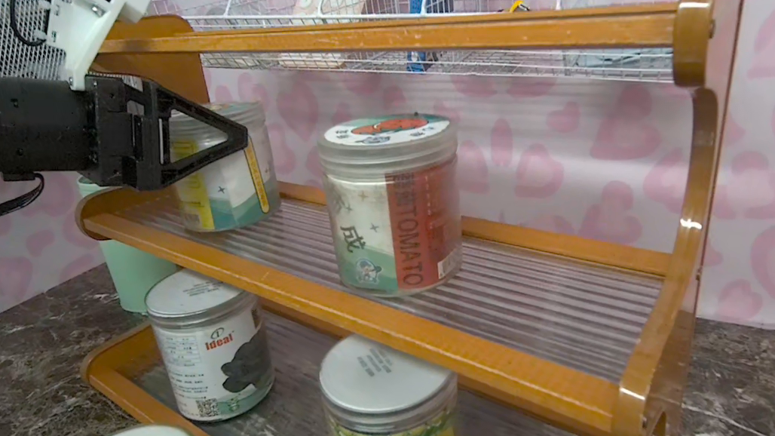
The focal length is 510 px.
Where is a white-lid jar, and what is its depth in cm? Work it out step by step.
Position in the image: (390, 160)
Edges: (329, 212), (457, 197)
Size in pixels = √((457 - 329)² + (212 - 197)²) = 129 px
Actual size ≈ 7.6 cm
Depth = focal length · actual size / size in pixels = 510 · 7.6 / 129 = 30.0 cm
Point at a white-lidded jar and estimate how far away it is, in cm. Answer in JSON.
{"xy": [205, 317], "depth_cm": 39.3}
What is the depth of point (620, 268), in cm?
31.5
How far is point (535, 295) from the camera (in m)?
0.30
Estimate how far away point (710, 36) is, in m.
0.17
